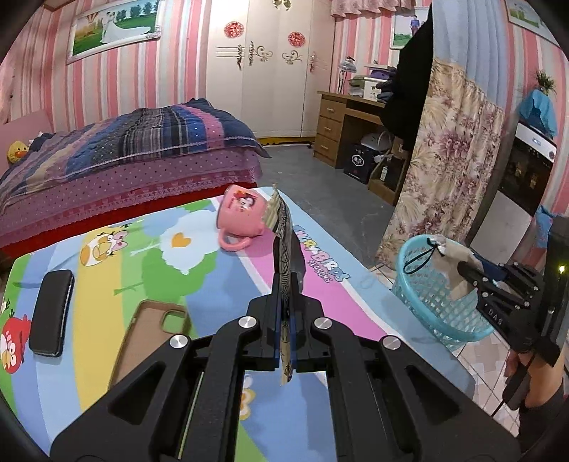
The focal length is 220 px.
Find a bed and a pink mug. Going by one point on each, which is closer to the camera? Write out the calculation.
Bed: at (125, 153), depth ~ 75.8 cm
Pink mug: at (242, 220), depth ~ 32.4 cm
Depths: 32.4 < 75.8
Closer: pink mug
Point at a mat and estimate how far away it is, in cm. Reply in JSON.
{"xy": [199, 249], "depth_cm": 32.7}
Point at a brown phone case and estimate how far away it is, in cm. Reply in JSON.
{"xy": [149, 334], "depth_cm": 20.0}
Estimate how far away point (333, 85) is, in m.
2.385
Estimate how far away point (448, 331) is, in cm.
20.9
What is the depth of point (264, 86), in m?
2.081
